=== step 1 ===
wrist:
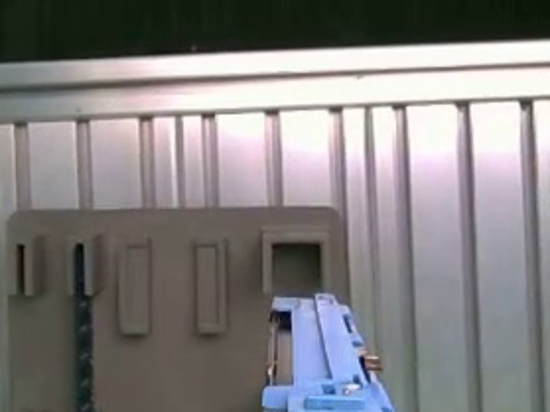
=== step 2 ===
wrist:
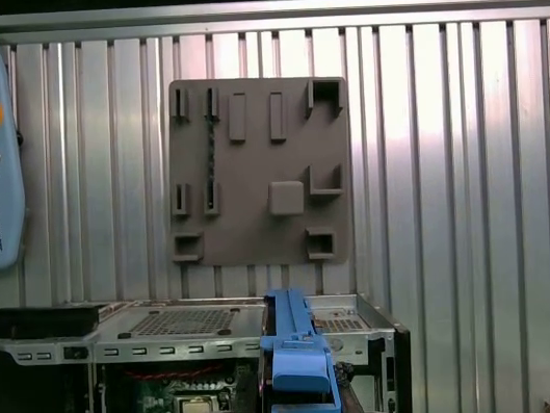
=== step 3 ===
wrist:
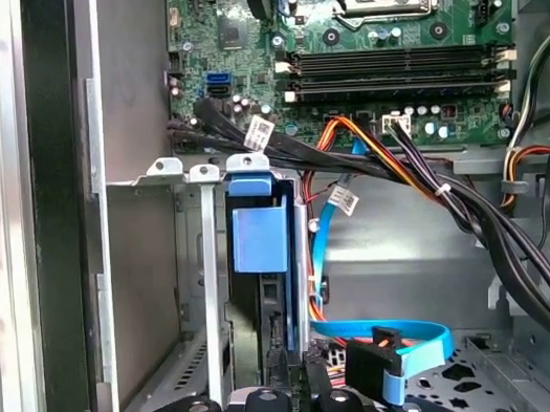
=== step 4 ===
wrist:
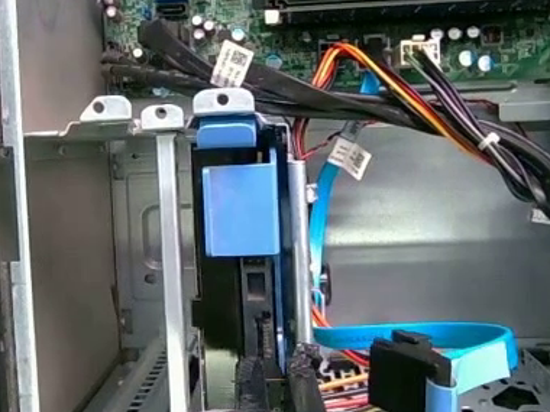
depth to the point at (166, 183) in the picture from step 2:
48.4 centimetres.
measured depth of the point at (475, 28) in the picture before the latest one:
28.8 centimetres.
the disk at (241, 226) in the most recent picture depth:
16.4 centimetres.
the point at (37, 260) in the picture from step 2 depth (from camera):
48.2 centimetres.
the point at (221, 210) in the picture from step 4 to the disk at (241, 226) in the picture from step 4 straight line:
0.7 centimetres.
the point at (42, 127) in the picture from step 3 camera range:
15.3 centimetres.
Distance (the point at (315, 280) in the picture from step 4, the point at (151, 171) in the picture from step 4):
12.5 centimetres.
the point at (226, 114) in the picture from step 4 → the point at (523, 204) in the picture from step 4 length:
21.8 centimetres.
